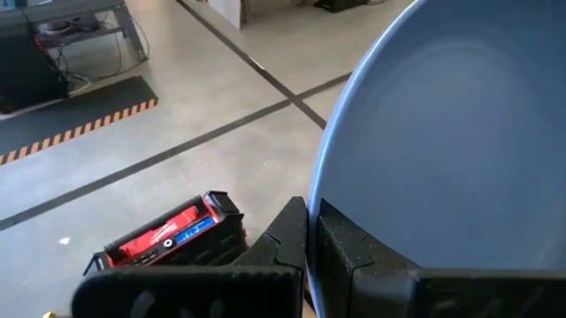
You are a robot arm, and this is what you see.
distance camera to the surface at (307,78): 7.9 ft.
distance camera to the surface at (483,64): 0.4 ft.
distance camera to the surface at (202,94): 7.4 ft.
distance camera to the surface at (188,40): 9.4 ft.
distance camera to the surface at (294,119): 6.7 ft.
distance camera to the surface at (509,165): 0.5 ft.
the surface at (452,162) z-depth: 0.5 ft.
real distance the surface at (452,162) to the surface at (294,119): 6.3 ft.
